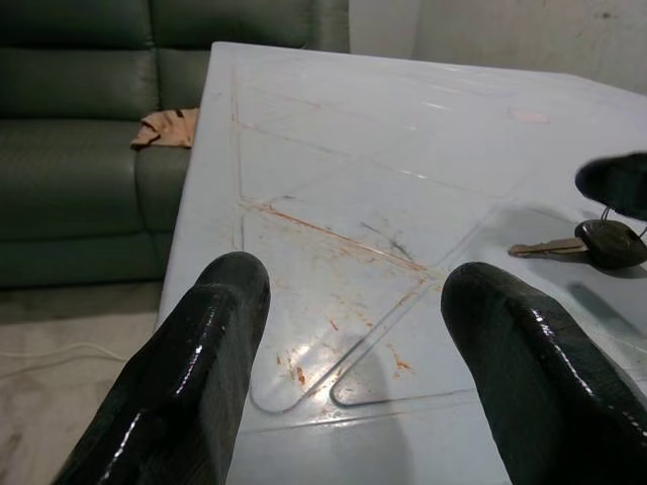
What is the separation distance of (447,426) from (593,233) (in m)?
0.17

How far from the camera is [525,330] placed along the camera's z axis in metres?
0.07

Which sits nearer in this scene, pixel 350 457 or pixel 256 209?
pixel 350 457

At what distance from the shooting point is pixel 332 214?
258mm

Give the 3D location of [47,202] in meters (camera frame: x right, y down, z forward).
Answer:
(-0.605, -0.084, 0.890)

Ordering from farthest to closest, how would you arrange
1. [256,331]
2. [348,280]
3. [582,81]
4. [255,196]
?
[582,81] → [255,196] → [348,280] → [256,331]

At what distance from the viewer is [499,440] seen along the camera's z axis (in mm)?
78

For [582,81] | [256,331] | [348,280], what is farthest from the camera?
[582,81]

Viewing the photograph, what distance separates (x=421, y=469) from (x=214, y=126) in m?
0.33

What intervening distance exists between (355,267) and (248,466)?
0.11m

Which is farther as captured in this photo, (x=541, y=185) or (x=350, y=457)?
(x=541, y=185)

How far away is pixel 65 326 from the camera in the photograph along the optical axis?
39.60 inches

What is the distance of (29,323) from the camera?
3.294 feet

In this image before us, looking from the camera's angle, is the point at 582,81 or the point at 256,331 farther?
the point at 582,81

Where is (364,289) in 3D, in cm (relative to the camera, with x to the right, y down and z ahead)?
(1.9, 2.3, 20.1)

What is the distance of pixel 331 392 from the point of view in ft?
0.49

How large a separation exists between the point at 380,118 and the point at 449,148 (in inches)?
3.66

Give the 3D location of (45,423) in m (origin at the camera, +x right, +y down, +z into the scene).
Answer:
(-0.564, 0.368, 0.827)

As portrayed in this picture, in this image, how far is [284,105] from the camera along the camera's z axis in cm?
44.9

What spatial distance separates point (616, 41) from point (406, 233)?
95.7 centimetres

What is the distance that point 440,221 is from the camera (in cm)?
26.4

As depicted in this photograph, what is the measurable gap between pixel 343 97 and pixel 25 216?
79.2 centimetres

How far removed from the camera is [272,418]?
13.9 cm
